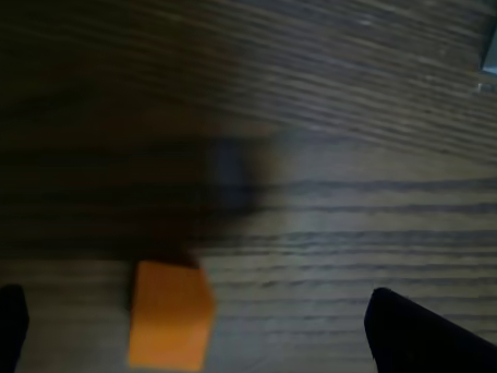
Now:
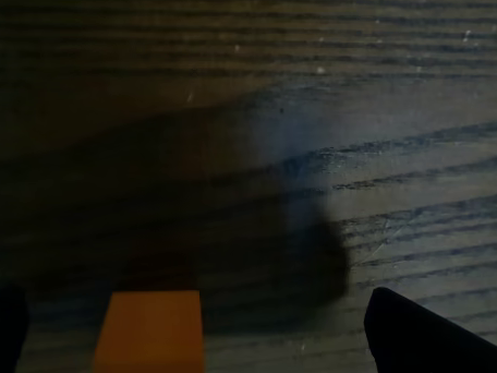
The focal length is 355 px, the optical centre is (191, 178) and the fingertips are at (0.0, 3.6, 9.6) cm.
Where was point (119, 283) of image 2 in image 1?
[146, 252]
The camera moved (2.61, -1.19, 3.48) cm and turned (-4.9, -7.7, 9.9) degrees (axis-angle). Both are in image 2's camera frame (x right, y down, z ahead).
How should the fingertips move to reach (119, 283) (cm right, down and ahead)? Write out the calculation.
In image 1: (146, 252)
Lens distortion: small
Without the rotation = (146, 252) rotated by (4.9, 7.7, -9.9) degrees = (205, 223)
Parallax in x = 205 - 119 = 86 px
Pixels from centre = 205 - 191 = 14 px
Depth = (focal length * move right - pixels from centre * move ahead) / parallax = (355 * 2.61 - 14 * 3.48) / 86 = (926.55 - 48.72) / 86 = 877.83 / 86 = 10.2 cm
Right of the camera = (x - centre x) * depth / focal length = (119 - 191) * 10.2 / 355 = -2.1 cm
Down from the camera = (y - centre y) * depth / focal length = (283 - 178) * 10.2 / 355 = 3.0 cm
Offset = (right, down, depth) - fingertips = (-2.1, 3.0, 10.2) - (0.0, 3.6, 9.6) = (-2.1, -0.6, 0.6) cm
Would the fingertips close on that exact spot? maybe
